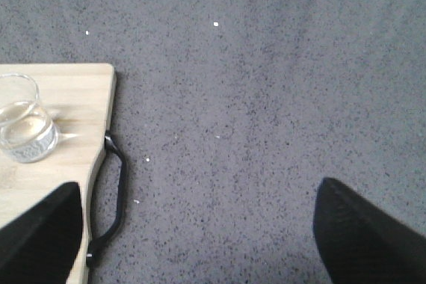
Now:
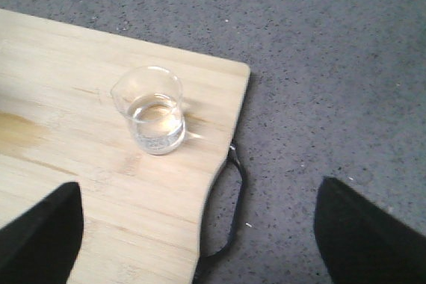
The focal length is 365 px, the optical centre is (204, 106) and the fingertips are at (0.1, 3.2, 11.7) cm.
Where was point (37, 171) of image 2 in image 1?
out of view
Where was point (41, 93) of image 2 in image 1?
out of view
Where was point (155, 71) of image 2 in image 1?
[8, 79]
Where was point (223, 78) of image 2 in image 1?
[89, 80]
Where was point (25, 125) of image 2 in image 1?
out of view
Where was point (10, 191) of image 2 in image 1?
out of view
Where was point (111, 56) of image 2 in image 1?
out of view
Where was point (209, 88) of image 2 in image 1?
[76, 91]
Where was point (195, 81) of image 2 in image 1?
[61, 88]
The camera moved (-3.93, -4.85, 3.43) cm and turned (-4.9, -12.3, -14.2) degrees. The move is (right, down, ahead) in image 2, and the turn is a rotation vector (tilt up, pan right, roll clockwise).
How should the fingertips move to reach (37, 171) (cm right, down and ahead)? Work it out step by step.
Same point in image 1: out of view, so can't triangulate
Depth by eye: about 29.1 cm
Right of the camera = (x - centre x) * depth / focal length = (37 - 204) * 29.1 / 365 = -13.3 cm
Down from the camera = (y - centre y) * depth / focal length = (171 - 106) * 29.1 / 365 = 5.2 cm
From the fingertips = (right, down, depth) - fingertips = (-13.3, 5.2, 29.1) - (0.1, 3.2, 11.7) = (-13.4, 2.0, 17.4) cm
If I closed now, would that point be between the fingertips? no
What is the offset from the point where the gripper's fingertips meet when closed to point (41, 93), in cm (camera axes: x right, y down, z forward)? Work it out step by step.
Same point in image 1: out of view, so can't triangulate
Depth by eye: about 33.2 cm
Right of the camera = (x - centre x) * depth / focal length = (41 - 204) * 33.2 / 365 = -14.8 cm
Down from the camera = (y - centre y) * depth / focal length = (93 - 106) * 33.2 / 365 = -1.2 cm
From the fingertips = (right, down, depth) - fingertips = (-14.8, -1.2, 33.2) - (0.1, 3.2, 11.7) = (-14.9, -4.4, 21.5) cm
If I closed now, would that point be between the fingertips? no
